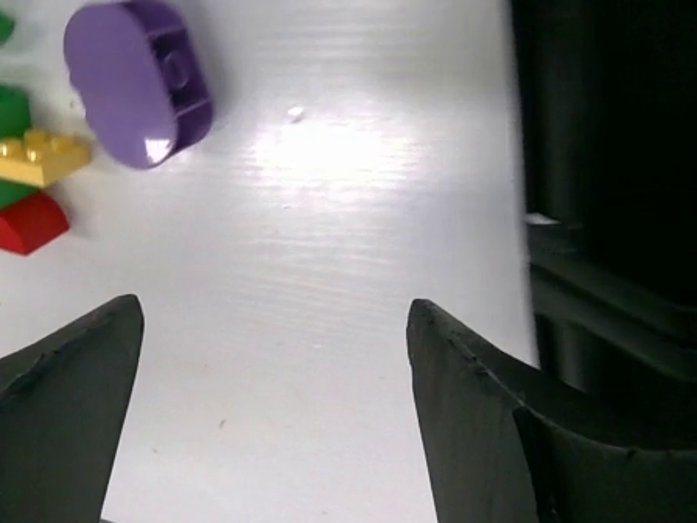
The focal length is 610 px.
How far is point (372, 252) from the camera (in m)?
0.255
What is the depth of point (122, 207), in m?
0.291
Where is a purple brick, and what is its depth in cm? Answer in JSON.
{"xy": [139, 78], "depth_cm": 22.2}
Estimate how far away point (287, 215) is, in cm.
26.1
